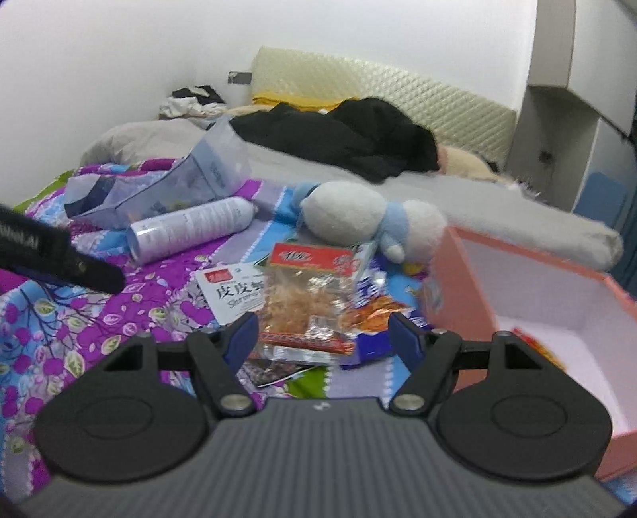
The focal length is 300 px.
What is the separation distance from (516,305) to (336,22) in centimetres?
198.6

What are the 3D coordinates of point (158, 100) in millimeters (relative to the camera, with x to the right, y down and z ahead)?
(-1007, -891, 1437)

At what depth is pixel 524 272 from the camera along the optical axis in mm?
355

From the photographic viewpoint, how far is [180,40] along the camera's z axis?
4.556 ft

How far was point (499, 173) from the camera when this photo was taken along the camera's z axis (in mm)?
1241

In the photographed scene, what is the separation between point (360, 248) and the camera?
1.326 ft

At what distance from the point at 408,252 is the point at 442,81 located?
1.777 m

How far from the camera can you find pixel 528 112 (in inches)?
62.57

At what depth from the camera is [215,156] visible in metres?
0.414

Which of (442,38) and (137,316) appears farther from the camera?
(442,38)

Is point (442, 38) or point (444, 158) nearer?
point (444, 158)

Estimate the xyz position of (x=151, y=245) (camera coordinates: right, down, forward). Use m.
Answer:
(-0.223, -0.001, 0.337)

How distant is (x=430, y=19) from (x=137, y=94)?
1893 millimetres

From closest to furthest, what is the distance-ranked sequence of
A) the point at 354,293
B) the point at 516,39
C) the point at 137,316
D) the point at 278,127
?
the point at 137,316 → the point at 354,293 → the point at 278,127 → the point at 516,39

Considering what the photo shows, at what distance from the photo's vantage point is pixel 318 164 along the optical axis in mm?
722

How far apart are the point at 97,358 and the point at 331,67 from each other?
6.264 feet

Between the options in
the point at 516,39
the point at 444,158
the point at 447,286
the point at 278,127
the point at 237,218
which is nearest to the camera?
the point at 447,286

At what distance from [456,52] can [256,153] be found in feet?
5.784

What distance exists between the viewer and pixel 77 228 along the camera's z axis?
0.353 m

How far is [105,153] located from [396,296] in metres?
0.810

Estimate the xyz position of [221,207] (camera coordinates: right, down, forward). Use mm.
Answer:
(-157, -61, 435)

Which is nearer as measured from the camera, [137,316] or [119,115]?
[137,316]

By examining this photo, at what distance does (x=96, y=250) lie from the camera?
31.3 centimetres
